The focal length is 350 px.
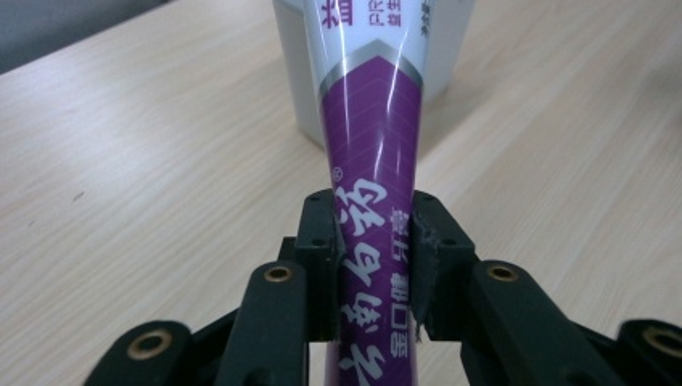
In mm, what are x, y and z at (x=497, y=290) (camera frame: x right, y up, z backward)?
(29, -18, -64)

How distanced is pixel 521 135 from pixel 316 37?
0.820ft

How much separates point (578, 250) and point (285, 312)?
9.20 inches

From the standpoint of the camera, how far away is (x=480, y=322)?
68 millimetres

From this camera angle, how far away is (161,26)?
38.6 centimetres

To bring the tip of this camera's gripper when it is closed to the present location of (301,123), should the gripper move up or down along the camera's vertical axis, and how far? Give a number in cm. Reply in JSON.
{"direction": "up", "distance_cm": 6.4}

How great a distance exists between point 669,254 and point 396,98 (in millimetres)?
250

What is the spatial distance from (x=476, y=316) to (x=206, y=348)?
5.2 centimetres

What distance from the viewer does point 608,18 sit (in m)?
0.38

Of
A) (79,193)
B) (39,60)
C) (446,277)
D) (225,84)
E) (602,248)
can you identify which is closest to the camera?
(446,277)

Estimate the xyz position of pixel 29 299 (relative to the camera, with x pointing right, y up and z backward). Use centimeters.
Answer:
(-18.9, -6.5, -21.1)

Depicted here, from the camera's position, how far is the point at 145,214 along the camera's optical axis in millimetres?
245

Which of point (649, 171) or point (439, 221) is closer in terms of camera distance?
point (439, 221)

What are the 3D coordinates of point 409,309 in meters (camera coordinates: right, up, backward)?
(0.017, -0.029, -0.087)

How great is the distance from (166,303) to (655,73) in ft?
1.49

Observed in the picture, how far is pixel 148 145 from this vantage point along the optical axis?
28.3 cm

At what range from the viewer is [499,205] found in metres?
0.24

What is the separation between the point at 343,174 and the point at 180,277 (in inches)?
6.98

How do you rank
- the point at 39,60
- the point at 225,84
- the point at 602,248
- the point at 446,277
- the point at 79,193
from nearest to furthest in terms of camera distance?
1. the point at 446,277
2. the point at 602,248
3. the point at 79,193
4. the point at 225,84
5. the point at 39,60

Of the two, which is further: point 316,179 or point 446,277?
point 316,179

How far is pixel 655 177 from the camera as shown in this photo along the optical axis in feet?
0.84

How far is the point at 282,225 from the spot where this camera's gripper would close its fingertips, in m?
0.14

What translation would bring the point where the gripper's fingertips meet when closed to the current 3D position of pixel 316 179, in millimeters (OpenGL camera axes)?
(-28, 18, -147)

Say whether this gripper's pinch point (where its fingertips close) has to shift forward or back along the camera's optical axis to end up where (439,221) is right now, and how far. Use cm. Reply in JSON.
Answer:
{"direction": "back", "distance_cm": 3.0}

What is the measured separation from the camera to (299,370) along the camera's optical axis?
0.05 metres

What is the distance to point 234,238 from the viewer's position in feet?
0.76

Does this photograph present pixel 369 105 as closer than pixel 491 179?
Yes
